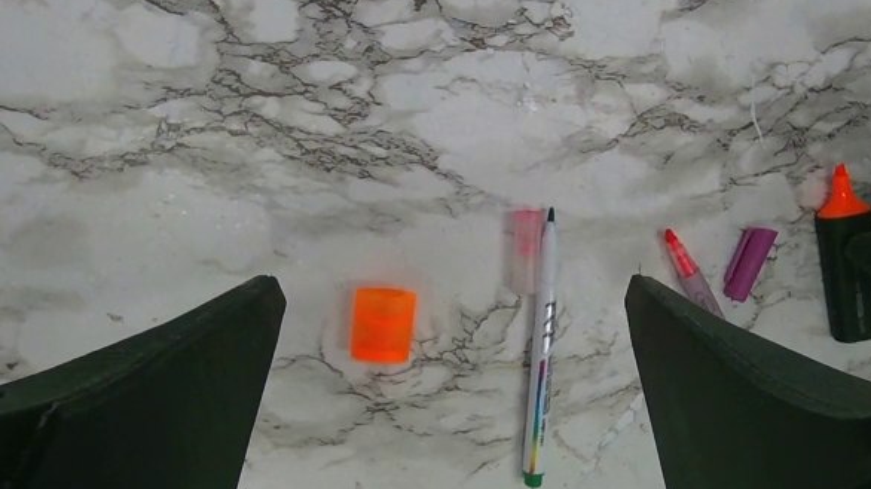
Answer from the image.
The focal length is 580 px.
Question: If the image were flipped so that left becomes right, which side of the orange cap at (381, 330) would the magenta cap at (754, 245) be on, left or right?
Answer: left

Question: Would shifting the orange cap at (381, 330) to the right, in the camera's view, reduce its clearance from the magenta cap at (754, 245)?
Answer: yes

